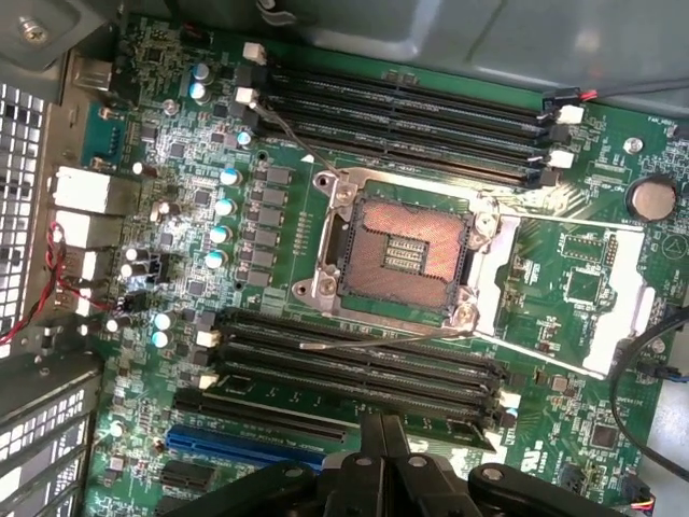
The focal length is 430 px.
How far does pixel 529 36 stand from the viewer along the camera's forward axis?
0.532 ft

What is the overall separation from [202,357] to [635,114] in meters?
0.242

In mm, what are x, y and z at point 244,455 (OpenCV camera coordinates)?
(-51, 98, 216)

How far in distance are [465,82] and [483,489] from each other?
181mm

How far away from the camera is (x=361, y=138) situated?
0.211 metres

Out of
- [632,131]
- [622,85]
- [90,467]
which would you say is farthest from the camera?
[90,467]

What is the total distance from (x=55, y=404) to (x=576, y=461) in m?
0.259

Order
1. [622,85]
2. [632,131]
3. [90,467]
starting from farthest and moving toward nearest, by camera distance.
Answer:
[90,467] → [632,131] → [622,85]

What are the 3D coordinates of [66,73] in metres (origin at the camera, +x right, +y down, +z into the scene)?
(-0.121, -0.083, 0.183)

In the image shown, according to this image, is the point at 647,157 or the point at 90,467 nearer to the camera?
the point at 647,157

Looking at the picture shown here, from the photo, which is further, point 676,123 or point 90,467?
point 90,467

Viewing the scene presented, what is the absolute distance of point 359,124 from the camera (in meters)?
0.207

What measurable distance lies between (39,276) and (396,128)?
18.0 centimetres

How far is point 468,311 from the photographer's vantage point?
21.1 centimetres

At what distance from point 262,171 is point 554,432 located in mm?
203

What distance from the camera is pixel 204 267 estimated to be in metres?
0.219

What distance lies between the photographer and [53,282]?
19.9cm

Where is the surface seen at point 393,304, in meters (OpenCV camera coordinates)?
(0.025, 0.021, 0.217)

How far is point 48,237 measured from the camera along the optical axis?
0.624 ft

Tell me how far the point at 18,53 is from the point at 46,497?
0.196m

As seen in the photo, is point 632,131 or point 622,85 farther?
point 632,131

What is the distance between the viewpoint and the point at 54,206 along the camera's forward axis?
0.189 meters

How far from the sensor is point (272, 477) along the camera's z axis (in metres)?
0.097
